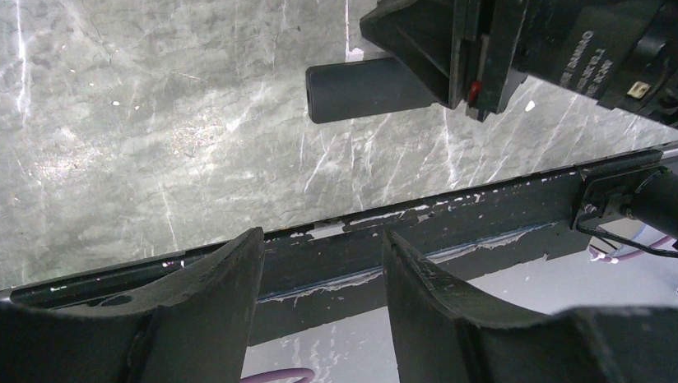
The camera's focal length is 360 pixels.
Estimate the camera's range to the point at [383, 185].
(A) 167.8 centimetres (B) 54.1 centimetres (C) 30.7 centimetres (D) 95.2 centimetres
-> (C)
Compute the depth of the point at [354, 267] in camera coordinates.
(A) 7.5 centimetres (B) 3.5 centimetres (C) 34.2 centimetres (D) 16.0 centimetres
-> (C)
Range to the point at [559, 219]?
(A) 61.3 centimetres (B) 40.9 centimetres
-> (B)
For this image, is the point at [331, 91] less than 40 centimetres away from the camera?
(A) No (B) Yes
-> (B)
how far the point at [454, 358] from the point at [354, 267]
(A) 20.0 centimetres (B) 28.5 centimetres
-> (B)
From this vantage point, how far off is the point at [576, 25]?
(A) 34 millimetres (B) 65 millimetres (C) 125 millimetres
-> (C)
